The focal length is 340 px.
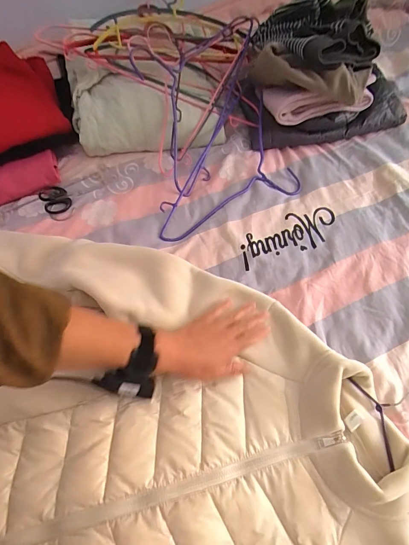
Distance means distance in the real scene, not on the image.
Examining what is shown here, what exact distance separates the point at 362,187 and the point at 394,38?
483mm

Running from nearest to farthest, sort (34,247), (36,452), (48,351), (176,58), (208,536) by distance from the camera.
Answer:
(48,351), (208,536), (36,452), (34,247), (176,58)

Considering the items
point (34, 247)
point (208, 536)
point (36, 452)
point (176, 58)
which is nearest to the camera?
point (208, 536)

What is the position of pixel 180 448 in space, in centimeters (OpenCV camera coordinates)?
(-3.2, 23.2, 44.9)

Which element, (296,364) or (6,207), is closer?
(296,364)

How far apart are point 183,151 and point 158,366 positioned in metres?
0.455

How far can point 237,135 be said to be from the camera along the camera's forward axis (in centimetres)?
74.2

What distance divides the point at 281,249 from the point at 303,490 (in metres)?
0.367

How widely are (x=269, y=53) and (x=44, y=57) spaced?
18.97 inches

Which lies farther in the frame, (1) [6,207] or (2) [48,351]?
(1) [6,207]

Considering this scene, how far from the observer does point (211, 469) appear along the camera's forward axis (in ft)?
1.451

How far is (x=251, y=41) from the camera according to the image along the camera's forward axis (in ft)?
2.372

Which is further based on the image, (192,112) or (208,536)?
(192,112)

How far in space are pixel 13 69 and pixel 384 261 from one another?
816 mm

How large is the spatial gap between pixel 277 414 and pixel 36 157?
2.167 feet

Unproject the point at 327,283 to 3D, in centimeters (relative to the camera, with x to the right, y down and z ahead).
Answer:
(21.0, 1.9, 58.3)

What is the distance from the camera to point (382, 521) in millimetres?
409

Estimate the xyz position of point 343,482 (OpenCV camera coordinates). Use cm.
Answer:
(17.1, 25.9, 42.1)

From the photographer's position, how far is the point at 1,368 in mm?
322

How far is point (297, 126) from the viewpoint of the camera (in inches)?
27.87

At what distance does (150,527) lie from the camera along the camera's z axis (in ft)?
1.321

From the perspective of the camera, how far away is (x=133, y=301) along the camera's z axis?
0.517m

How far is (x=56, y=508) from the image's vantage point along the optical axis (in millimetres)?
422
